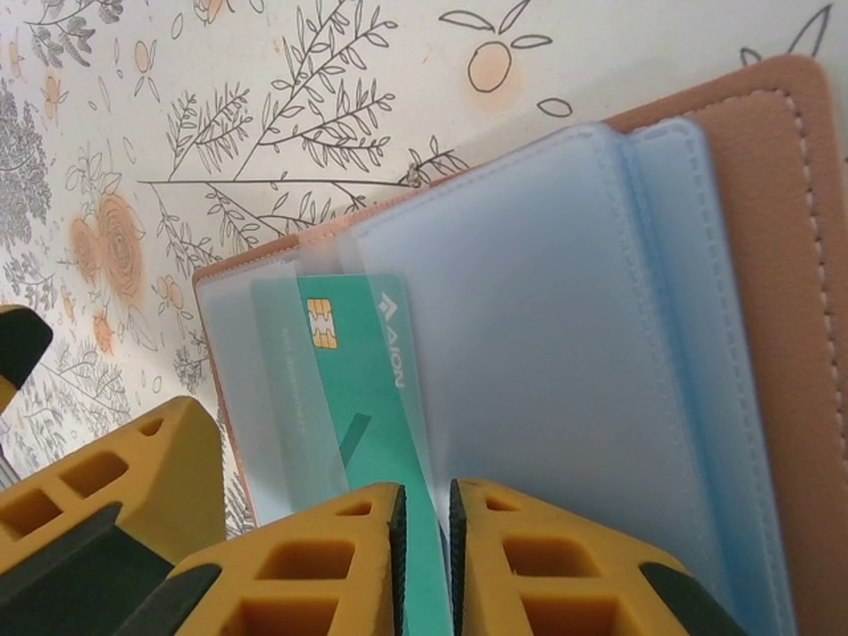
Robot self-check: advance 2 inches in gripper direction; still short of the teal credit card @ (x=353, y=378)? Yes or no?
no
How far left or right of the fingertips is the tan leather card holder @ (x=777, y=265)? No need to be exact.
2 inches right
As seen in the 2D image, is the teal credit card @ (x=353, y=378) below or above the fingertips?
above
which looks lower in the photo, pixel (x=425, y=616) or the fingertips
pixel (x=425, y=616)
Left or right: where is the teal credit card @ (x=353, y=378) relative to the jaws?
left
